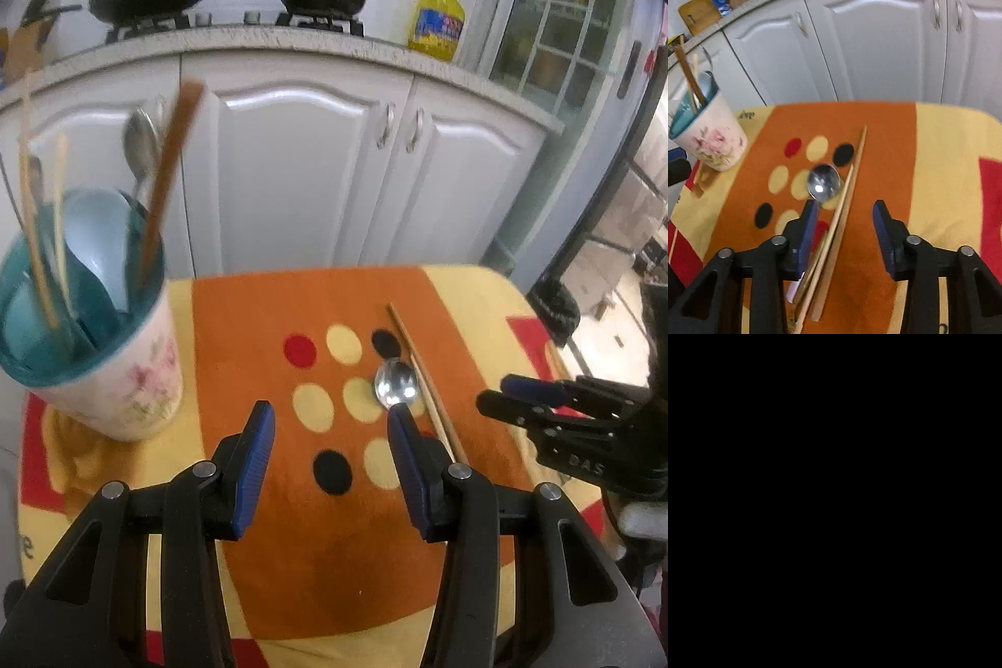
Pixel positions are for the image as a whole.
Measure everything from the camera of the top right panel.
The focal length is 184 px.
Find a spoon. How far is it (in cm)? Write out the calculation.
Position in the image: (823, 182)
Endpoints: (816, 166), (831, 200)
Apparent span = sqrt((831 - 816)^2 + (200 - 166)^2) = 37 px
True span ≈ 4.2 cm
Depth = focal length * true span / apparent span = 184 * 4.2 / 37 = 20.9 cm
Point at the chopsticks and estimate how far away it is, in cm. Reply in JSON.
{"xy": [843, 219], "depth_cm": 18.2}
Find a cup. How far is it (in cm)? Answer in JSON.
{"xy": [710, 138], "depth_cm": 21.9}
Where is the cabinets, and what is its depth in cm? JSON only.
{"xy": [884, 46], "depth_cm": 51.5}
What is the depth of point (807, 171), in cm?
23.2
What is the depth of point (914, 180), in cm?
18.9
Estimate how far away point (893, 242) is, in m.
0.081
